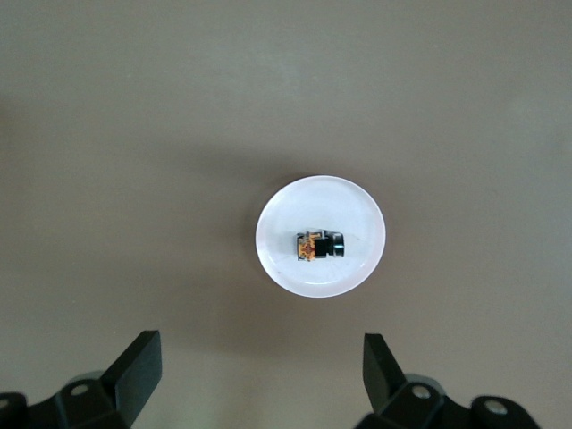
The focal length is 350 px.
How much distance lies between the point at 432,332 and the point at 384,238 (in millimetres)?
188

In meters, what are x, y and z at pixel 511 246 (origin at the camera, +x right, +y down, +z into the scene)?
(0.340, 0.046, 0.521)

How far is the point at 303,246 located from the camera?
486 millimetres

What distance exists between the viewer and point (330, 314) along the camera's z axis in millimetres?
548

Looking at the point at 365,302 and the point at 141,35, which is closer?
the point at 141,35

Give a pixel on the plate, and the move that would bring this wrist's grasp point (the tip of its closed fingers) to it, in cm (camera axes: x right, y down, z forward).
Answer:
[322,279], offset (6.2, 3.6, 36.1)

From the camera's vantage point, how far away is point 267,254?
50.9 cm

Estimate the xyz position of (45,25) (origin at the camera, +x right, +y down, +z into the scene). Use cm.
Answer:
(-30.0, -23.5, 42.3)

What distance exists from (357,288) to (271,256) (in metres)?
0.145

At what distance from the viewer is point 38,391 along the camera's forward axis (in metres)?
0.578

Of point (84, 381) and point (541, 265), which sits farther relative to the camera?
point (541, 265)

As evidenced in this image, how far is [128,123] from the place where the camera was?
1.505 ft

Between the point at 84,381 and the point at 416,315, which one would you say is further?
the point at 416,315

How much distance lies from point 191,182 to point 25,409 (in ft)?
1.304

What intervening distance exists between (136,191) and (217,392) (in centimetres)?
36.3

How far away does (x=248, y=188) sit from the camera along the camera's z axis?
1.600 feet

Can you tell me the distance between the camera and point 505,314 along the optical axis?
55.5cm

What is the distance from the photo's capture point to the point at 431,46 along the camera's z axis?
1.442 feet
